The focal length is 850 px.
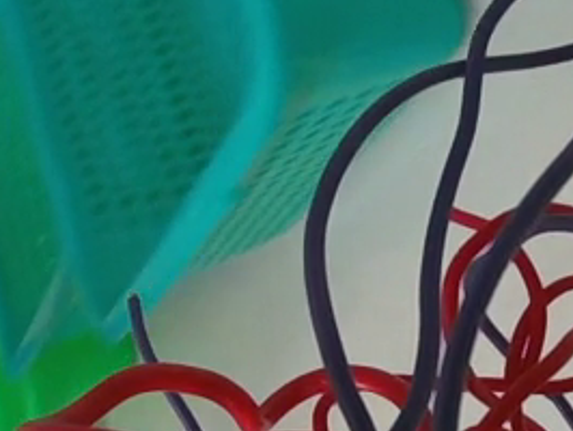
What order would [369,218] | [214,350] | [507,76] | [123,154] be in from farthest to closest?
[214,350], [123,154], [369,218], [507,76]

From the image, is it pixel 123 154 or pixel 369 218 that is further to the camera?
pixel 123 154

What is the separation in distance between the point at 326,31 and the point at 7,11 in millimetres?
293

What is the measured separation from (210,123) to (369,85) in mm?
209

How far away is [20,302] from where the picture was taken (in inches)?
26.97

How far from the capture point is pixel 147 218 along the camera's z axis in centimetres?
45.8

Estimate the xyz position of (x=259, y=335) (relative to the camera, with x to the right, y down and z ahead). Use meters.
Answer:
(-0.015, 0.073, 0.522)

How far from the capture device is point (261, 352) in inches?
20.58

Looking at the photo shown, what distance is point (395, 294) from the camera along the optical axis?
1.247ft

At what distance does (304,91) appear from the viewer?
259 millimetres

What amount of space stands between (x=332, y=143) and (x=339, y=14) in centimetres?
7.9

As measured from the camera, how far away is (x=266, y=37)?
230 millimetres

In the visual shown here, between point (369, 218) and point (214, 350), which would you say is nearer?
point (369, 218)

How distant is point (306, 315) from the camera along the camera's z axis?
0.462m

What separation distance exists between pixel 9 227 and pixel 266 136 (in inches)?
19.85

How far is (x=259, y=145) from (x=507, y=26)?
0.347ft

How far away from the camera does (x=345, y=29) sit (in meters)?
0.262

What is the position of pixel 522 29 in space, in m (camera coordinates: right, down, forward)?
(0.082, -0.065, 0.287)

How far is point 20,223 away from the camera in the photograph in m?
0.709

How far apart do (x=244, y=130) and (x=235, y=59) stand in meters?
0.236

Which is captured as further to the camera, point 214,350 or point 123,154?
point 214,350

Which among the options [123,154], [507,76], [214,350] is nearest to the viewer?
[507,76]

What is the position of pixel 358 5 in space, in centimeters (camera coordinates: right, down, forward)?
(2.3, -6.6, 26.9)
